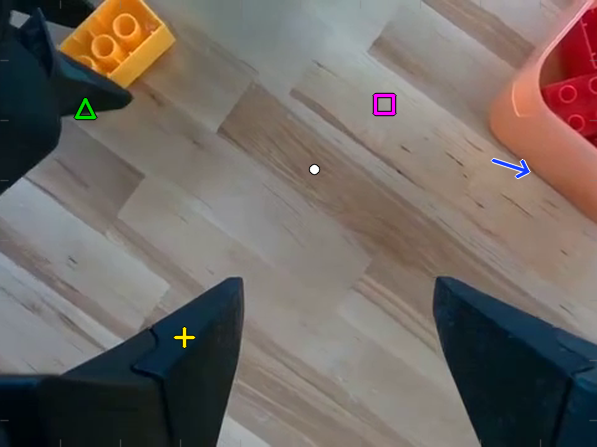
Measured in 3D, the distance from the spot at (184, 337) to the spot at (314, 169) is 17.7 centimetres.
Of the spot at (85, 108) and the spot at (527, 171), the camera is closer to the spot at (85, 108).
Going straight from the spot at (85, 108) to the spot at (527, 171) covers 24.3 centimetres.
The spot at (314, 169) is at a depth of 23.8 centimetres.
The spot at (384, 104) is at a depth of 23.7 centimetres.
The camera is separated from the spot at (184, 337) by 7.1 centimetres.
